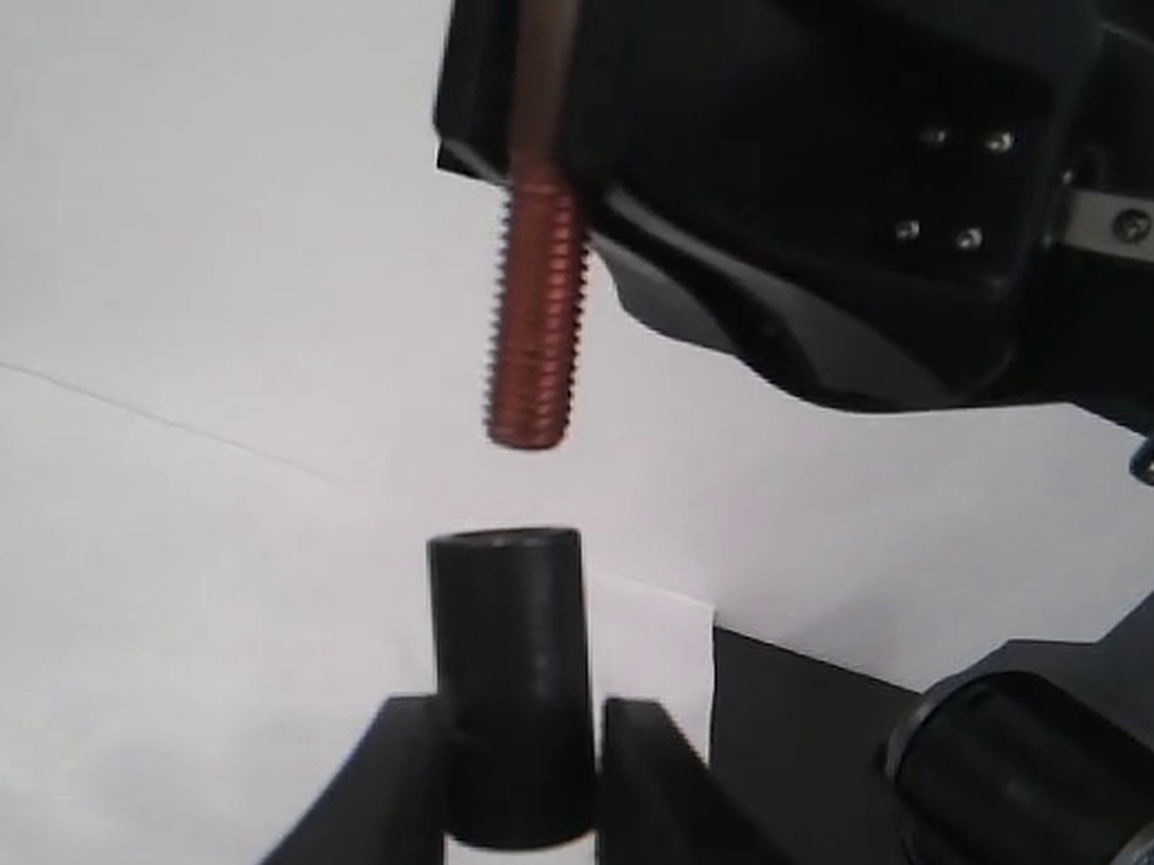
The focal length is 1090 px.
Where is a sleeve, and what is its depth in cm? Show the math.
Position in the image: (511, 666)
Opposite edges: (503, 531), (524, 850)
Apparent size = sqrt((524 - 503)**2 + (850 - 531)**2) = 320 px
Physical size ~ 3.3 cm
Depth = focal length * physical size / apparent size = 1090 * 3.3 / 320 = 11.2 cm
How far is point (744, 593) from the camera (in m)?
0.689
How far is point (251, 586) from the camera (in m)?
0.603
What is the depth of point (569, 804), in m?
0.116
